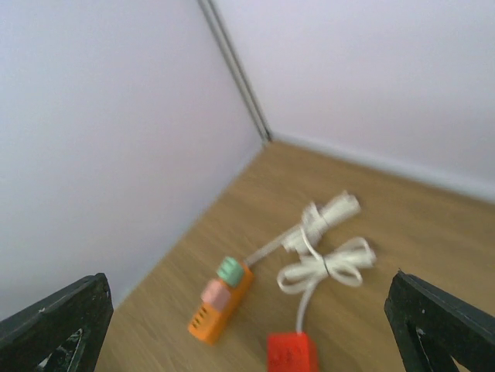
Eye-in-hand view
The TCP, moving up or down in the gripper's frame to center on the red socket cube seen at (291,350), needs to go 318 mm down.
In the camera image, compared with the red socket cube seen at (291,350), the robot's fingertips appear higher.
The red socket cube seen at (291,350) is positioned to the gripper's right.
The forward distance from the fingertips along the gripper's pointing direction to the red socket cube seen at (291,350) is 204 mm.
